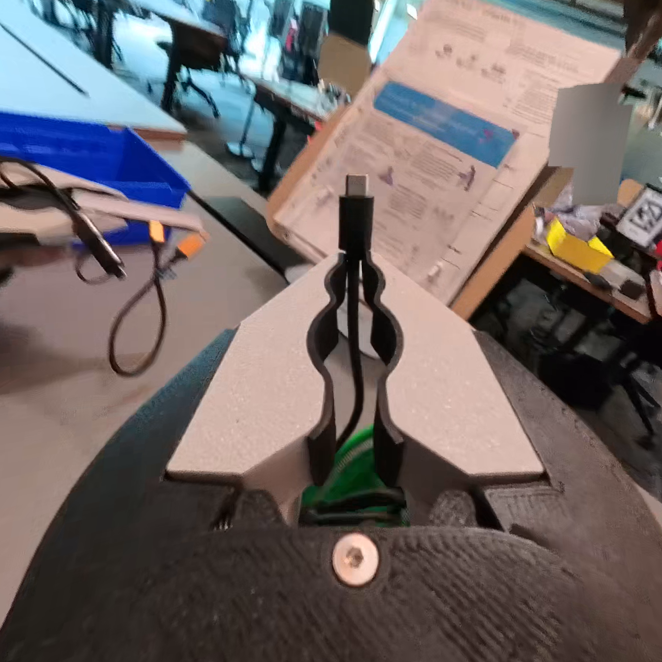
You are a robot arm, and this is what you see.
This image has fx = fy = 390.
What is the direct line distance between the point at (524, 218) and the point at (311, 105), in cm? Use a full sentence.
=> The point at (311, 105) lies at a distance from the point at (524, 218) of about 201.2cm.
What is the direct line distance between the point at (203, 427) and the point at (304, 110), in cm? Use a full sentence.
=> The point at (304, 110) lies at a distance from the point at (203, 427) of about 220.3cm.
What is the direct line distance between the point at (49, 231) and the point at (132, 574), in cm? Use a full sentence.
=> The point at (132, 574) lies at a distance from the point at (49, 231) of about 34.2cm.
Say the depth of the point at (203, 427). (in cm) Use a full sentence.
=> In camera coordinates, the point at (203, 427) has a depth of 7.5cm.
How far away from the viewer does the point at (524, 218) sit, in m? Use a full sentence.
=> In this image, the depth of the point at (524, 218) is roughly 0.451m.
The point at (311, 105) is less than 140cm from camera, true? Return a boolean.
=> false
